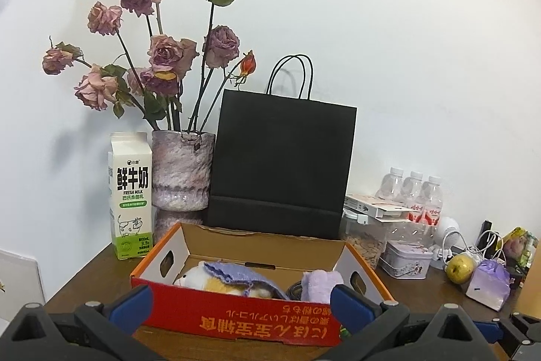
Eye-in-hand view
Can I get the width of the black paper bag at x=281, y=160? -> About 9.9 inches
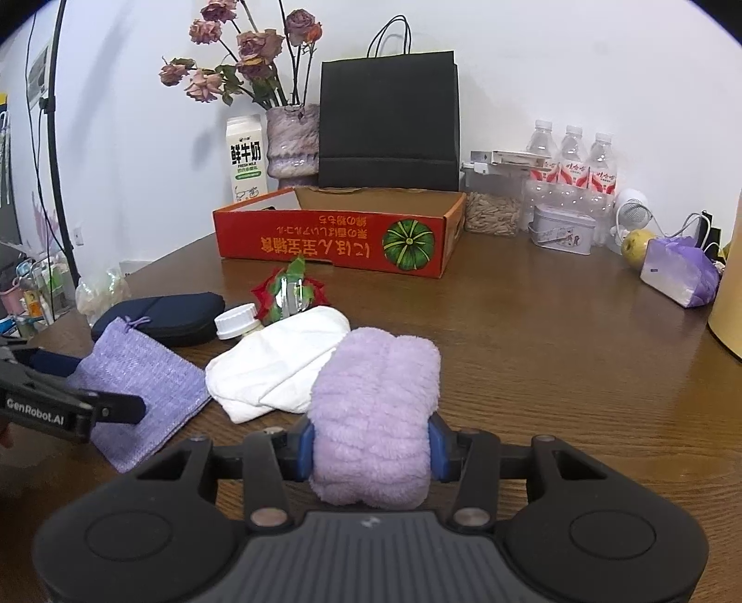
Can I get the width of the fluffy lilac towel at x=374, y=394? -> About 1.7 inches
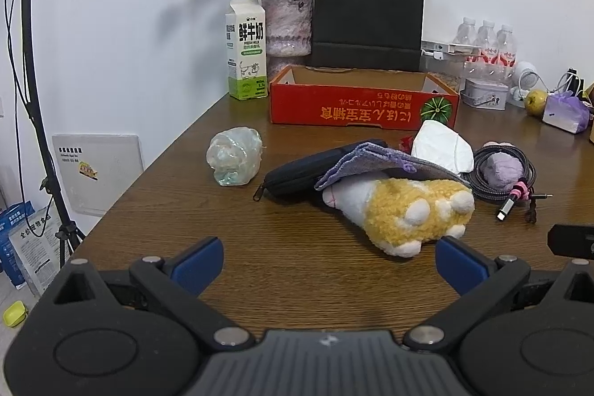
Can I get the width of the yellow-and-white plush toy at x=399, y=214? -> About 2.4 inches
